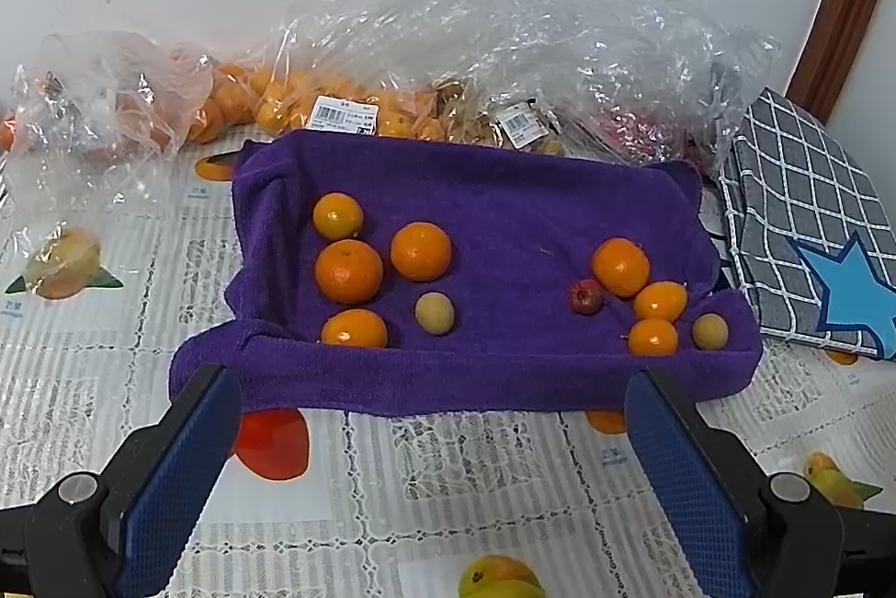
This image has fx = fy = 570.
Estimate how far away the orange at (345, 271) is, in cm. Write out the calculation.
Physical size ≈ 4.2 cm
Endpoints: (314, 271), (382, 271)
Size in the image = 382 - 314 = 68 px
Distance from the camera = focal length × physical size / size in the image = 570 × 4.2 / 68 = 35.2 cm
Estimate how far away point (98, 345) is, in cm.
29.2
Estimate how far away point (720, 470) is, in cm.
7.8
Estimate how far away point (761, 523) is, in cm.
6.5
